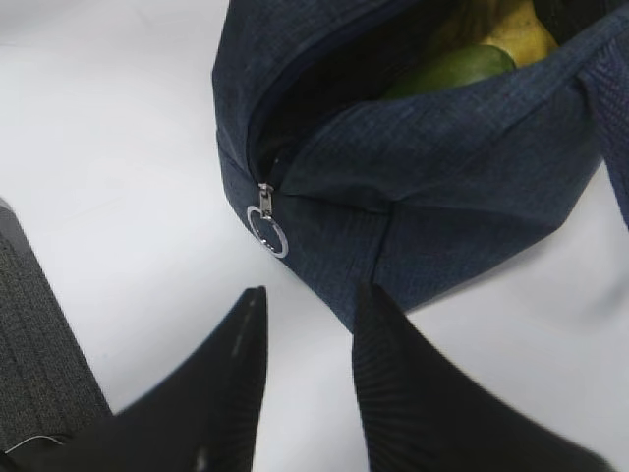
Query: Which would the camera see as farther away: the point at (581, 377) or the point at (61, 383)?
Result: The point at (61, 383).
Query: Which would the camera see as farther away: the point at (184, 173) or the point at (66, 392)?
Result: The point at (66, 392).
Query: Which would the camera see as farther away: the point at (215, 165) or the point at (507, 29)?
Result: The point at (215, 165).
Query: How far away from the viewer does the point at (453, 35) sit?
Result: 0.228 meters.
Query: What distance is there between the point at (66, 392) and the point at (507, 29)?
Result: 1.093 meters.
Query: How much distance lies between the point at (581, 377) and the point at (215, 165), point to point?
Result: 0.265 meters.
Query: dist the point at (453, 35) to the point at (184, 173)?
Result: 0.205 meters.
